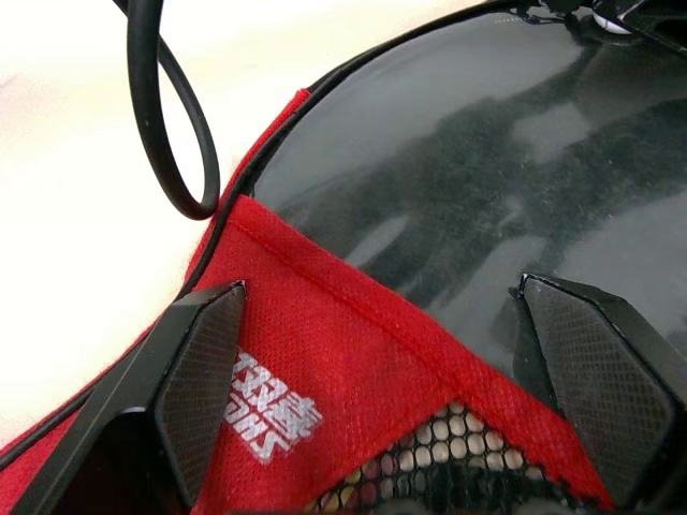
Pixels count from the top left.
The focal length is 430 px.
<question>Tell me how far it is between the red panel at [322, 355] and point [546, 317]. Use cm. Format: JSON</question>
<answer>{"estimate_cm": 4.9}</answer>
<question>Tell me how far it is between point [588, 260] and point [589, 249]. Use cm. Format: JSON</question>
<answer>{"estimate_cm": 0.3}</answer>
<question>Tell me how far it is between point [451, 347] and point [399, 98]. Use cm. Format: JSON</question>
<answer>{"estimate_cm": 8.3}</answer>
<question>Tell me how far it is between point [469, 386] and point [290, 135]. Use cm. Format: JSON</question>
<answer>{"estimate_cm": 8.7}</answer>
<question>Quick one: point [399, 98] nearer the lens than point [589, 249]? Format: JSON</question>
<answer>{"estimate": false}</answer>
